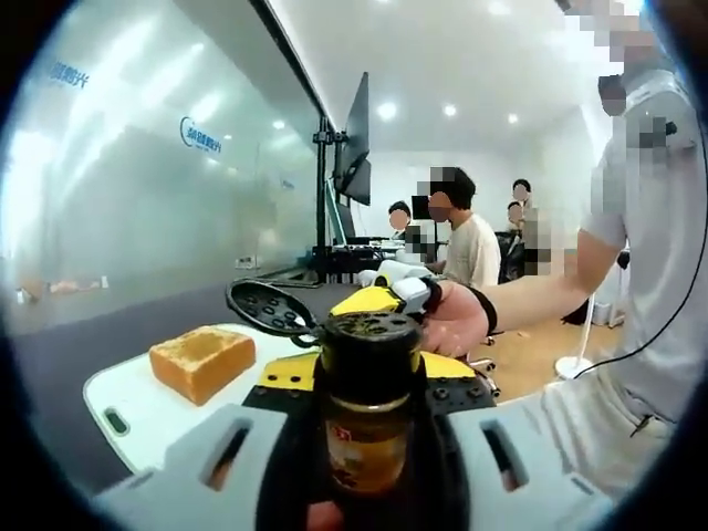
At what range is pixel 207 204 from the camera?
72.0 centimetres

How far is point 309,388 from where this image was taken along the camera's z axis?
0.245 feet

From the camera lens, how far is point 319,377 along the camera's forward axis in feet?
0.28

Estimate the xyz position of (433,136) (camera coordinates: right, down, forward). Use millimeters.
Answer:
(950, -1573, 2703)

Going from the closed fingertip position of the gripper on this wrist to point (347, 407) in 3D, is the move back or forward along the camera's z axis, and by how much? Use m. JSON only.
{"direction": "back", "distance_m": 0.051}

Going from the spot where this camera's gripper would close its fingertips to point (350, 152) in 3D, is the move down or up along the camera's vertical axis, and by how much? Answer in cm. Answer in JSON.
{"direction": "up", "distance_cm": 45.6}

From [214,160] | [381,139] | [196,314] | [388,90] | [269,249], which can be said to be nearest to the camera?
[196,314]

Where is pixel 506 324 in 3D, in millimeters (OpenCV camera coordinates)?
(204, 97, 274)

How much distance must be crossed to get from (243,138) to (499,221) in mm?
3254

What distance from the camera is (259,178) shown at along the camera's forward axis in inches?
43.13

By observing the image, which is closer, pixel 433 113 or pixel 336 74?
pixel 336 74

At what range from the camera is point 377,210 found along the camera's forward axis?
3.42 meters

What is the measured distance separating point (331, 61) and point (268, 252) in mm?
1569

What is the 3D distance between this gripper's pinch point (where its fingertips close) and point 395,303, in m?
0.07

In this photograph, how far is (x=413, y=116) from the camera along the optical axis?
229.0cm

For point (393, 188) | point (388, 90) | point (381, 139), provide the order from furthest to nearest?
point (393, 188), point (381, 139), point (388, 90)

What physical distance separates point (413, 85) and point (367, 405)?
236.6 cm

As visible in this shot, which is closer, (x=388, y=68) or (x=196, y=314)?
(x=196, y=314)

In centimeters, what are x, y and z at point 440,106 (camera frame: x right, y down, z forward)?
(84.7, -158.3, 201.7)

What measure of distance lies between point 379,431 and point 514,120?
3.03 meters

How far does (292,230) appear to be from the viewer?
1.58 meters

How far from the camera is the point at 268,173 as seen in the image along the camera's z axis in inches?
46.81

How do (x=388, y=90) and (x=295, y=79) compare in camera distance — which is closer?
(x=295, y=79)

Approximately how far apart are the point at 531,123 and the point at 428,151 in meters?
1.62

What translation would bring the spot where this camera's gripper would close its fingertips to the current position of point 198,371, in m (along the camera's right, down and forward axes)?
(-0.130, 0.044, 0.015)

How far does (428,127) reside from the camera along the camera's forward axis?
2498 millimetres

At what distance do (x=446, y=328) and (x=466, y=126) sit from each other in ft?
9.58
